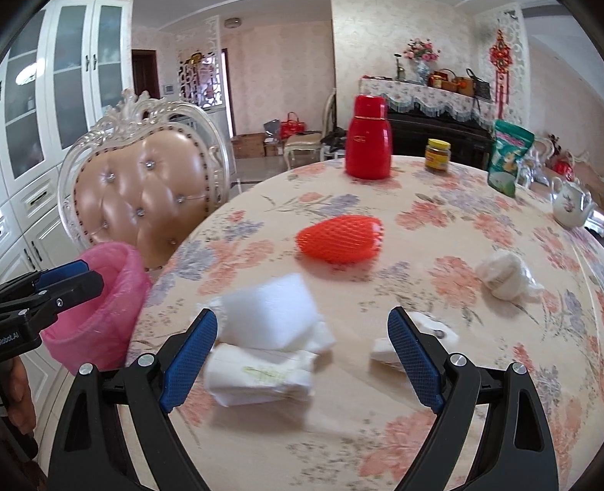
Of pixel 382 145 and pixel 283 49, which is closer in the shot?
pixel 382 145

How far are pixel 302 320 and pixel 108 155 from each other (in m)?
0.660

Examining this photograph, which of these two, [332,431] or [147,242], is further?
[147,242]

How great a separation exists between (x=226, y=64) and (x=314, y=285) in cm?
451.2

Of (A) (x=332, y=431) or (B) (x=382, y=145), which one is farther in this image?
(B) (x=382, y=145)

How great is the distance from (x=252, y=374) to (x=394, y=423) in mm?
134

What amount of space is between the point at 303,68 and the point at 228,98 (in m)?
1.372

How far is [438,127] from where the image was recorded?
1.825 metres

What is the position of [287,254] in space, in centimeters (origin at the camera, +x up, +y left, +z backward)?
(-1.4, 2.3, -36.6)

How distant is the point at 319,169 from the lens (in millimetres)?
702

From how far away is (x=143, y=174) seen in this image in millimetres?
493

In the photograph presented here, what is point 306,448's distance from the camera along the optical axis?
0.145 m

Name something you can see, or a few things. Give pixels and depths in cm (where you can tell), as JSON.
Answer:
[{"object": "wadded tissue ball", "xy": [502, 277], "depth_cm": 23.4}, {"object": "orange foam fruit net", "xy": [340, 239]}, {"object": "folded wrapper", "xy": [258, 376], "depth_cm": 15.9}, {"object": "small scrap", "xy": [382, 351], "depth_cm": 19.2}]

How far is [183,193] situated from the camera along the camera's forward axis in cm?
56.3

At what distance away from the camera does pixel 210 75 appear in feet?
8.269

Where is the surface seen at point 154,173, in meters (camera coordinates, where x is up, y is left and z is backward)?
(0.187, 0.380, -0.509)

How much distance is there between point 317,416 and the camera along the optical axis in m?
0.170

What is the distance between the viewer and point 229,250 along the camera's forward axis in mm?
384
